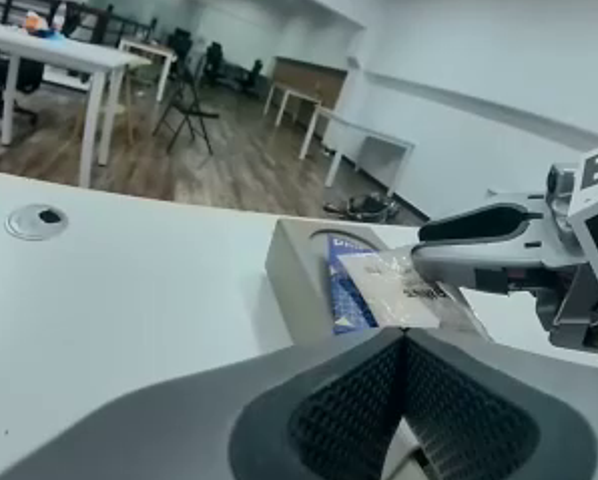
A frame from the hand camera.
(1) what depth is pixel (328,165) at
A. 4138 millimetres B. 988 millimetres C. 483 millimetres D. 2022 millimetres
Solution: A
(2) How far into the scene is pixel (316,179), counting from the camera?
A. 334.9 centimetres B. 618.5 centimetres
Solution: A
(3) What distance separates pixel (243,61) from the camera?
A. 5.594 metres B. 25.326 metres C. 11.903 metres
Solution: A
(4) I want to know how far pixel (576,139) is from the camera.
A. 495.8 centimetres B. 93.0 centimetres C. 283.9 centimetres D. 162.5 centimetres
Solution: D
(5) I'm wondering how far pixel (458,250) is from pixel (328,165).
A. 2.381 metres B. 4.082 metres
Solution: B
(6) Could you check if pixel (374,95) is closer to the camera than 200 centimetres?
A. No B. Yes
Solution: A
